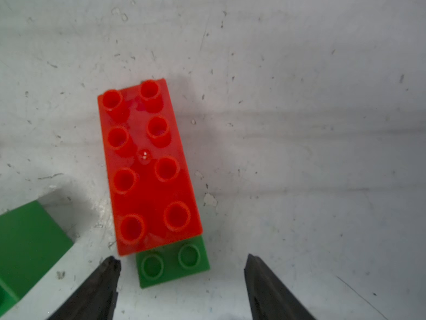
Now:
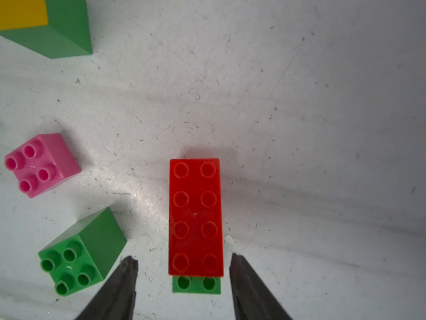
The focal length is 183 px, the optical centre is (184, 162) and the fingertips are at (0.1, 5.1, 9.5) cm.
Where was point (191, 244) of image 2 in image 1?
[142, 198]
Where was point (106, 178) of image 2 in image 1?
[24, 159]
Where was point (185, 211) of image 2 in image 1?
[127, 153]
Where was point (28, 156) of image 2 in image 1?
out of view
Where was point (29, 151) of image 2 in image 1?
out of view
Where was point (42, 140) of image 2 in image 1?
out of view
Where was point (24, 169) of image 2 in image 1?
out of view
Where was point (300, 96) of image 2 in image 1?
out of view
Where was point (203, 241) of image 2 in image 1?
[160, 187]
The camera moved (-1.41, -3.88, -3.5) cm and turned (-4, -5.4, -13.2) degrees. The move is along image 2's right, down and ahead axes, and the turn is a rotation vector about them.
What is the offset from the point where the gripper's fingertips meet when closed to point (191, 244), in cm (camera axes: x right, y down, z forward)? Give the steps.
Same point in image 1: (142, 198)
Lens distortion: small
Without the rotation = (142, 198) rotated by (4, 5.4, 13.2) degrees = (155, 176)
Parallax in y = 176 - 244 = -68 px
Pixels from centre = 176 - 162 = 14 px
Depth = (focal length × move down - pixels from centre × move ahead) / parallax = (183 × (-3.88) - 14 × (-3.5)) / (-68) = (-710.04 - (-49)) / (-68) = -661.04 / (-68) = 9.7 cm
Right of the camera ≈ 0.4 cm
Down from the camera ≈ 4.1 cm
From the fingertips = (right, down, depth) - fingertips = (0.4, 4.1, 9.7) - (0.1, 5.1, 9.5) = (0.3, -1.0, 0.2) cm
Is that point where the fingertips would close? maybe
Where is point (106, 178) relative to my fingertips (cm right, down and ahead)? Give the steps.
Same point in image 1: (24, 159)
Lens distortion: small
Without the rotation = (24, 159) rotated by (4, 5.4, 13.2) degrees = (57, 115)
Parallax in y = 115 - 178 = -63 px
Pixels from centre = 115 - 162 = -47 px
Depth = (focal length × move down - pixels from centre × move ahead) / parallax = (183 × (-3.88) - (-47) × (-3.5)) / (-63) = (-710.04 - 164.5) / (-63) = -874.54 / (-63) = 13.9 cm
Right of the camera ≈ -5.8 cm
Down from the camera ≈ 1.1 cm
From the fingertips = (right, down, depth) - fingertips = (-5.8, 1.1, 13.9) - (0.1, 5.1, 9.5) = (-5.9, -4.0, 4.4) cm
Is that point where the fingertips would close? no
